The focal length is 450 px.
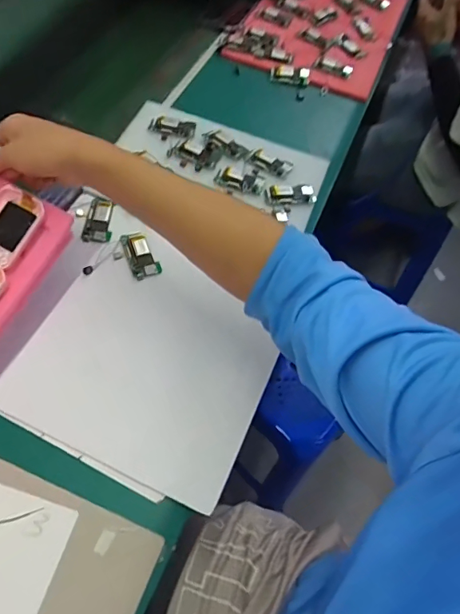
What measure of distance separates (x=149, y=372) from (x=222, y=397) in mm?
104

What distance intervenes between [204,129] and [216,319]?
325 mm

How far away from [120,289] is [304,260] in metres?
0.264

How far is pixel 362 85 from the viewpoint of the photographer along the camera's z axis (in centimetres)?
81.8

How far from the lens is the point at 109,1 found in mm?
939

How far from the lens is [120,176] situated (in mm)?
427

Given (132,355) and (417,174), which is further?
(417,174)

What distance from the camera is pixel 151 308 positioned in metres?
0.572

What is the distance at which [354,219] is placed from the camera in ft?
3.882

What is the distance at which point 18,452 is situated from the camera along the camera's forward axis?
1.491 feet

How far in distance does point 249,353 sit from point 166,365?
11.0cm

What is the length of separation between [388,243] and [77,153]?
39.33 inches

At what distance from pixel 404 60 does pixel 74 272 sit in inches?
53.83

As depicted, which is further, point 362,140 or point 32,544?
point 362,140

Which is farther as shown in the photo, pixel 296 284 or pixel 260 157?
pixel 260 157

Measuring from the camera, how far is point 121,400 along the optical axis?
56.3 centimetres

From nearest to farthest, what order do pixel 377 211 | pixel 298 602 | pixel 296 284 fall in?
pixel 296 284
pixel 298 602
pixel 377 211

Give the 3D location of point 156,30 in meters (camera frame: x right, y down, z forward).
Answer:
(-0.149, -0.553, 0.896)

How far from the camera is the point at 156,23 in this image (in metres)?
0.910

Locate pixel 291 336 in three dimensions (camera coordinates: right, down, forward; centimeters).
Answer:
(5.3, 2.6, 39.2)

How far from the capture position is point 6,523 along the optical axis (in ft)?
1.388

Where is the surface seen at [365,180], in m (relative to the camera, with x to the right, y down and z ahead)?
(0.324, -0.303, 1.090)

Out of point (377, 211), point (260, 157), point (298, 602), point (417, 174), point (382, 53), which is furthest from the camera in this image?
point (377, 211)
